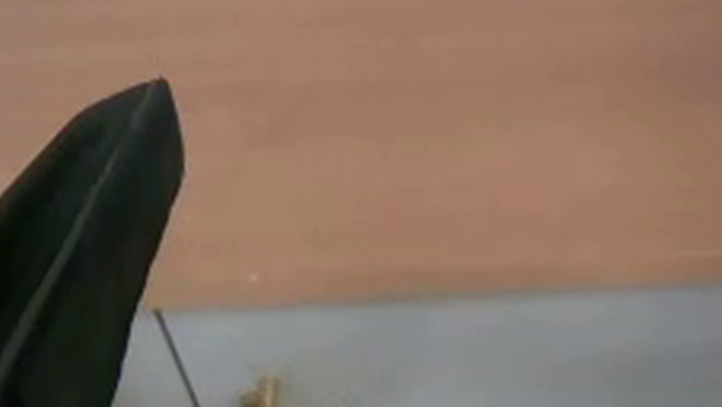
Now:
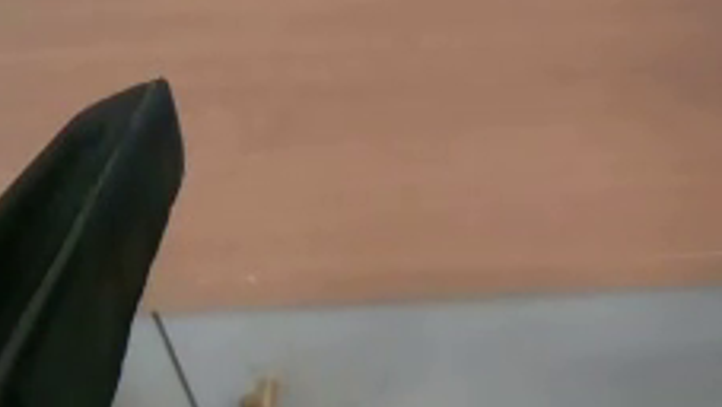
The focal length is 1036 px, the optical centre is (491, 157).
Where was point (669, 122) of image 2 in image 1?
[669, 122]
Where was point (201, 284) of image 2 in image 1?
[202, 283]
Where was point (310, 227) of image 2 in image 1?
[311, 226]
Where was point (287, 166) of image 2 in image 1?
[289, 166]
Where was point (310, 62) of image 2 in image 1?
[311, 62]
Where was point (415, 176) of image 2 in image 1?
[416, 175]
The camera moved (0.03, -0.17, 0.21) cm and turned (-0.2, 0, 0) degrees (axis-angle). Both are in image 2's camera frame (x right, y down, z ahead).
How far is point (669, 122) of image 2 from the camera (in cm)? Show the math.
In image 1: (669, 122)
Lens distortion: small
With the camera's turn undone = (669, 122) rotated by (0.2, 0, 0) degrees = (669, 118)
Shift in y = 118 − 122 = -4 px, too small to triangulate
Depth by eye ≈ 46.5 cm
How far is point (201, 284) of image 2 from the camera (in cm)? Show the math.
In image 1: (202, 283)
Lens distortion: small
With the camera's turn undone = (202, 283) rotated by (0.2, 0, 0) degrees = (202, 279)
Shift in y = 279 − 284 = -5 px, too small to triangulate
Depth by eye ≈ 40.8 cm
